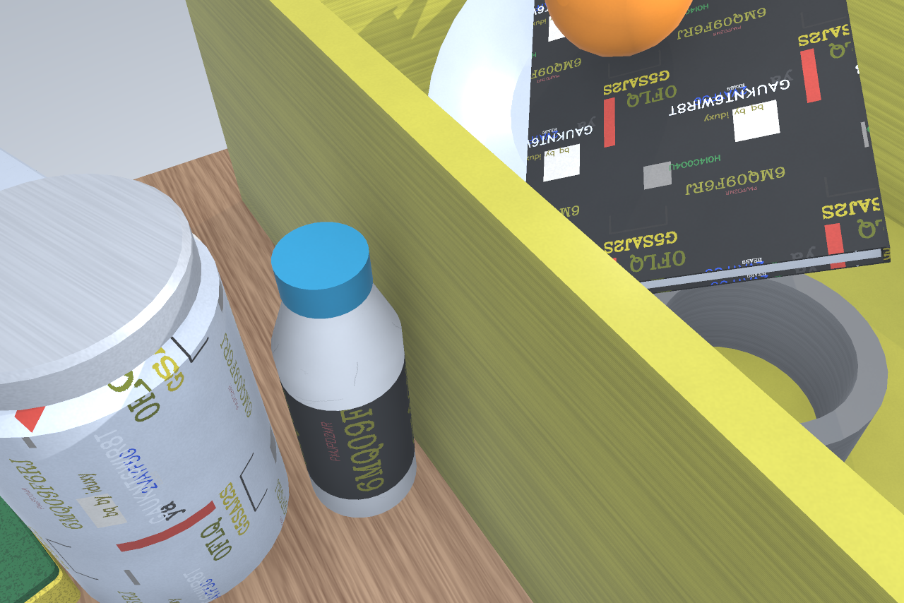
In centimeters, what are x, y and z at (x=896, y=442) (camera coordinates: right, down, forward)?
(18.9, 6.0, 33.7)

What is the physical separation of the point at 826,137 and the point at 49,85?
239.0 cm

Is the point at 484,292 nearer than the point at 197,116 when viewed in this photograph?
Yes

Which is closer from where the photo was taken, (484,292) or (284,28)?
(484,292)

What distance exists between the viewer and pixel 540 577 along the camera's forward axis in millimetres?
277

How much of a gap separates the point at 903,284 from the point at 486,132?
223 millimetres

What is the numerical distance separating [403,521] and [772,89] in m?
0.220

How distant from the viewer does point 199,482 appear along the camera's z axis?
0.818ft

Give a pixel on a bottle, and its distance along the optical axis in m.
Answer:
(342, 371), 0.255 m

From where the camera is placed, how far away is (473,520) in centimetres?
32.1

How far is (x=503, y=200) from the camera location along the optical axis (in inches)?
7.62

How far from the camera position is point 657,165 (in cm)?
30.7

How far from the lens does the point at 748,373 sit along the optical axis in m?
0.363

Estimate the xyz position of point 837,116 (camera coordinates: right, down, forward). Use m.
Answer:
(0.137, -0.066, 0.282)

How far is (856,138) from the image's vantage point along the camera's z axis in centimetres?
27.5

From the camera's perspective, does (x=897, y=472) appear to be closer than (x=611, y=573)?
No

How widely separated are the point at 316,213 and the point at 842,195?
199 millimetres

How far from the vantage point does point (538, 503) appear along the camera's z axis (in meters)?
0.248
